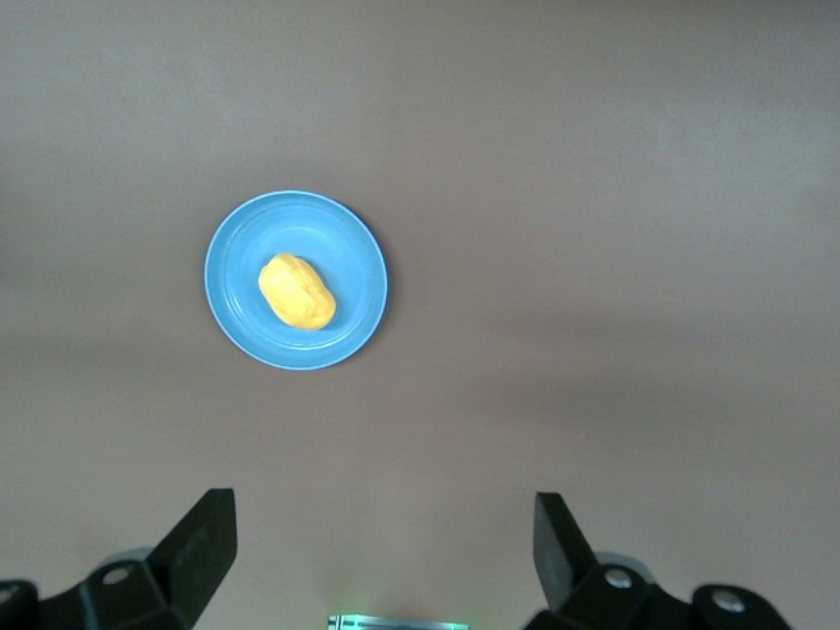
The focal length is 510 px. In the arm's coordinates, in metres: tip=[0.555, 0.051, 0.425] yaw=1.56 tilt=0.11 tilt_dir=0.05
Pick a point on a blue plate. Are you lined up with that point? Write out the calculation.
Blue plate: pixel (310, 226)
Where the gripper would land: (407, 287)
Gap right in the picture ≈ -0.104 m
Gap up in the picture ≈ 0.070 m
Picture right, in the arm's axes = (cos(yaw), sin(yaw)) = (cos(1.56), sin(1.56)) = (0.011, 1.000)
Picture up, in the arm's axes = (-sin(yaw), cos(yaw)) = (-1.000, 0.011)
Move = gap right × picture right + gap up × picture up = -0.104 × (0.011, 1.000) + 0.070 × (-1.000, 0.011) = (-0.071, -0.103) m
Target = tip + move = (0.555, 0.051) + (-0.071, -0.103) = (0.484, -0.052) m
Length of the move = √((-0.071)² + (-0.103)²) = 0.125 m
Lined up (within 0.02 m)? 0.125 ≥ 0.02, so no
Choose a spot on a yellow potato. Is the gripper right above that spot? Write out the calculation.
Yellow potato: pixel (293, 288)
Where the gripper would land: (407, 287)
Gap right in the picture ≈ -0.116 m
Gap up in the picture ≈ 0.010 m
Picture right, in the arm's axes = (cos(yaw), sin(yaw)) = (cos(1.56), sin(1.56)) = (0.011, 1.000)
Picture up, in the arm's axes = (-sin(yaw), cos(yaw)) = (-1.000, 0.011)
Move = gap right × picture right + gap up × picture up = -0.116 × (0.011, 1.000) + 0.010 × (-1.000, 0.011) = (-0.011, -0.116) m
Target = tip + move = (0.555, 0.051) + (-0.011, -0.116) = (0.544, -0.065) m
Length of the move = √((-0.011)² + (-0.116)²) = 0.117 m
Lined up (within 0.02 m)? 0.117 ≥ 0.02, so no
